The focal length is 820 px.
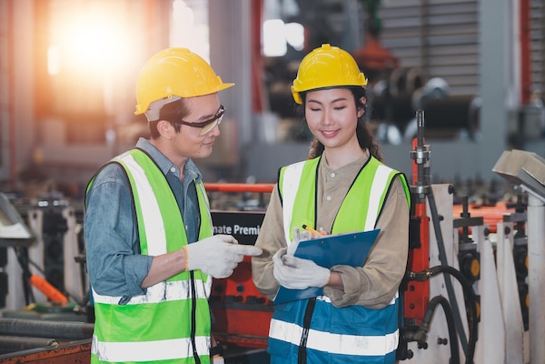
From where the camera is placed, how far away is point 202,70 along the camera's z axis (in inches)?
98.8

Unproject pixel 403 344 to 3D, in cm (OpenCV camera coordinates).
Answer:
(53, 66, 332)

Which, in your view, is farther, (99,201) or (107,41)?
(107,41)

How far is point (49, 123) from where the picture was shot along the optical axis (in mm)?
16687

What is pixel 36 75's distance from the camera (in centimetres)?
1661

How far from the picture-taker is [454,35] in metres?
15.7

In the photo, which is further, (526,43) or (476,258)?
(526,43)

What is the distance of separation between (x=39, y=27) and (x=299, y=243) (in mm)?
15503

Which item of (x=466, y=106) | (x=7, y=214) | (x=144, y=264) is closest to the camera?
(x=144, y=264)

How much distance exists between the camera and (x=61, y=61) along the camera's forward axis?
1664cm

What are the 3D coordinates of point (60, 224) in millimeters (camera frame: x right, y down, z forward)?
(-1411, 281, 5435)

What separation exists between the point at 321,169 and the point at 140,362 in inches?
31.7

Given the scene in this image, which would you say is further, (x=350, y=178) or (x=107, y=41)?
(x=107, y=41)

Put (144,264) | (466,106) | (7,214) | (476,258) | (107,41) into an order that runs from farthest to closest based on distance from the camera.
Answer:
(107,41) > (466,106) > (7,214) > (476,258) > (144,264)

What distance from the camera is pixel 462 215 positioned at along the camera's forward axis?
3870 millimetres

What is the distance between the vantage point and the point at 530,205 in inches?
158

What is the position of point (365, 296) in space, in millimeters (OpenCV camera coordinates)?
(262, 321, 2298)

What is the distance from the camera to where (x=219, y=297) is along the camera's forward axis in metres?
3.86

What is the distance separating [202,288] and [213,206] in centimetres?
311

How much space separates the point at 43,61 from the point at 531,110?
32.9 feet

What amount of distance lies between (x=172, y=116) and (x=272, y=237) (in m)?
0.48

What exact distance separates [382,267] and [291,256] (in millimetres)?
297

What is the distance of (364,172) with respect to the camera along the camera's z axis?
2487mm
